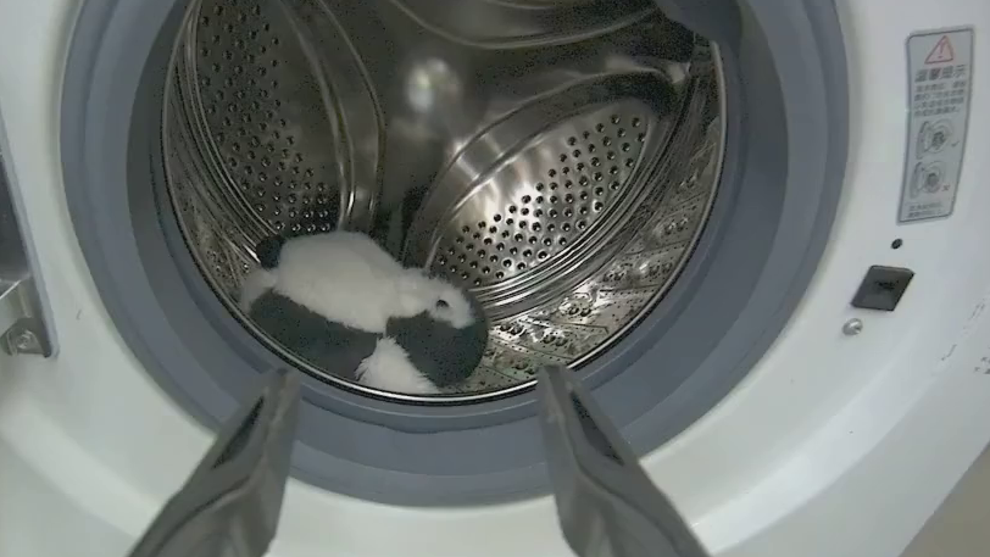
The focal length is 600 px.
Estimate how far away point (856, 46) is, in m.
0.222
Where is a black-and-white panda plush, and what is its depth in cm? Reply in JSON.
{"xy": [379, 322], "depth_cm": 48.1}
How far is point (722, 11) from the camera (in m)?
0.245
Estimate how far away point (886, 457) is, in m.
0.311
